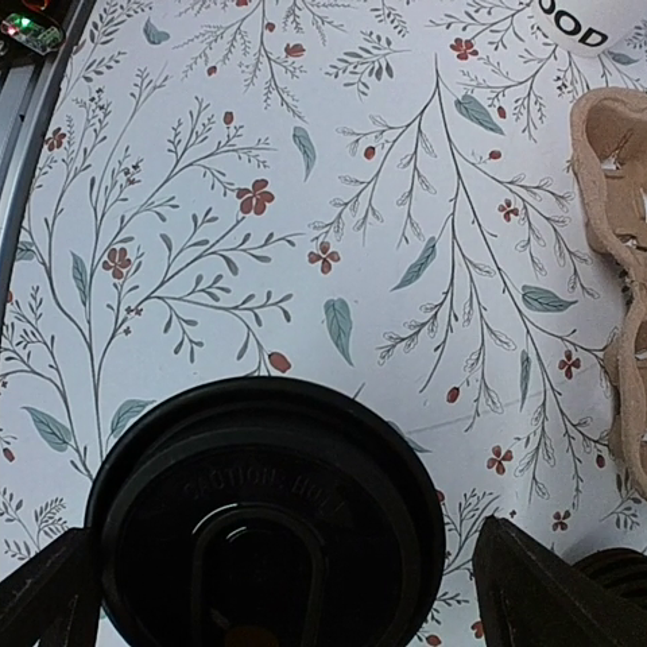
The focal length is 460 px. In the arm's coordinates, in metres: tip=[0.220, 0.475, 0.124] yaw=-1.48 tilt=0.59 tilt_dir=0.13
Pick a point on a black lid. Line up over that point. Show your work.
Black lid: at (268, 515)
Where the gripper would land: (287, 555)
Error right in the picture ≈ -0.004 m
Error up in the picture ≈ 0.011 m
Picture right, in the arm's axes = (cos(yaw), sin(yaw)) = (cos(-1.48), sin(-1.48)) = (0.091, -0.996)
Picture up, in the arm's axes = (-sin(yaw), cos(yaw)) = (0.996, 0.091)
Move = error right · picture right + error up · picture up = -0.004 · (0.091, -0.996) + 0.011 · (0.996, 0.091) = (0.011, 0.005) m
Target = tip + move = (0.220, 0.475) + (0.011, 0.005) = (0.231, 0.480) m
Distance to move = √(0.011² + 0.005²) = 0.012 m
Lined up to begin with (within 0.02 m)? 0.012 < 0.02, so yes
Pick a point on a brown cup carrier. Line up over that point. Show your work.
Brown cup carrier: at (639, 158)
Where the gripper would land: (287, 555)
Error right in the picture ≈ 0.213 m
Error up in the picture ≈ 0.159 m
Picture right, in the arm's axes = (cos(yaw), sin(yaw)) = (cos(-1.48), sin(-1.48)) = (0.091, -0.996)
Picture up, in the arm's axes = (-sin(yaw), cos(yaw)) = (0.996, 0.091)
Move = error right · picture right + error up · picture up = 0.213 · (0.091, -0.996) + 0.159 · (0.996, 0.091) = (0.178, -0.198) m
Target = tip + move = (0.220, 0.475) + (0.178, -0.198) = (0.398, 0.277) m
Distance to move = √(0.178² + (-0.198)²) = 0.266 m
Lined up to begin with (within 0.02 m)? 0.266 ≥ 0.02, so no
